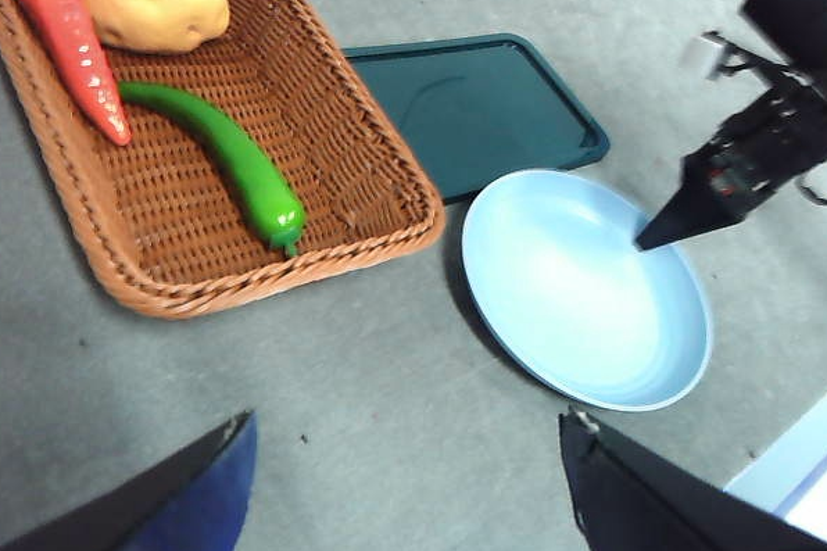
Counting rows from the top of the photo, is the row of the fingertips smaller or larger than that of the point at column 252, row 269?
The row number is larger for the fingertips.
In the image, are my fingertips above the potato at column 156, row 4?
No.
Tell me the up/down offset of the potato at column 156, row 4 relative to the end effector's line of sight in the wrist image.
Move 10.6 centimeters up.
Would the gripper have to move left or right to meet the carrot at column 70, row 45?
It's left for the carrot at column 70, row 45.
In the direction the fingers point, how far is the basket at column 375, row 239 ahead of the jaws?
21.9 centimeters forward.
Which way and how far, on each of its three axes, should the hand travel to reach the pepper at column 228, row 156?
Roughly 10.8 centimeters left, 2.2 centimeters up and 26.2 centimeters forward.
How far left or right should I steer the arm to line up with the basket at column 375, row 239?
Maybe 2.0 centimeters left.
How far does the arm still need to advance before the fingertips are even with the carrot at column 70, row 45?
26.7 centimeters forward.
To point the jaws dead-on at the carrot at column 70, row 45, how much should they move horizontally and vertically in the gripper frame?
The sideways and vertical offset from the gripper's axis to the carrot at column 70, row 45 is 19.1 centimeters left and 8.3 centimeters up.
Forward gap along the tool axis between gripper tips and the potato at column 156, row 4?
About 31.0 centimeters.
